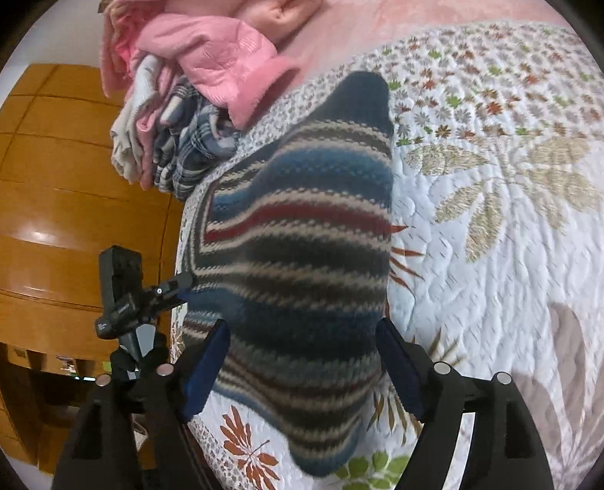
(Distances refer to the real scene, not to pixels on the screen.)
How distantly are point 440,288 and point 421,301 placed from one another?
0.016 meters

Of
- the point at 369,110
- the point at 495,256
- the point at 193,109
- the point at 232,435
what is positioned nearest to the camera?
the point at 495,256

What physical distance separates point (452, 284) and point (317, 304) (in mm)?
85

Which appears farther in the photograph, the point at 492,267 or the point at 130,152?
the point at 130,152

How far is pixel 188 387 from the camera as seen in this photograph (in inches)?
2.56

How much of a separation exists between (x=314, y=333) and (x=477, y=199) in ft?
0.409

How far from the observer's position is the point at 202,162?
1.405 feet

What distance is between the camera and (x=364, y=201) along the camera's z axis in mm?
118

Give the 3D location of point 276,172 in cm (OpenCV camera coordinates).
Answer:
(-1.5, -4.3, 13.5)

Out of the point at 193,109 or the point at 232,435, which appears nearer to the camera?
the point at 232,435

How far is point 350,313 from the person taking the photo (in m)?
0.110

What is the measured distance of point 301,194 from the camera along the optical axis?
12.2 centimetres

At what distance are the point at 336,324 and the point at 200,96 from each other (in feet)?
1.581

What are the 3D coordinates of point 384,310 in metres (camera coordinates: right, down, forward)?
(0.058, 0.046, 0.156)

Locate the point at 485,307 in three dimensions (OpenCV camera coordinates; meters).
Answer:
(0.106, 0.034, 0.103)

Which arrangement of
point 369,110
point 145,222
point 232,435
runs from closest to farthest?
1. point 369,110
2. point 232,435
3. point 145,222

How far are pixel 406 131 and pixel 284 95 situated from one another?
0.241m

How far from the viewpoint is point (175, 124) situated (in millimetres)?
377

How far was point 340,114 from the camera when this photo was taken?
0.130m

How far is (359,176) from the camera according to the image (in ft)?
0.393

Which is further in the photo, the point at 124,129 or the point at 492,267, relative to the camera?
the point at 124,129

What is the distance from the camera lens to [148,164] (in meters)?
0.510

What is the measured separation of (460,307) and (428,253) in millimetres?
41
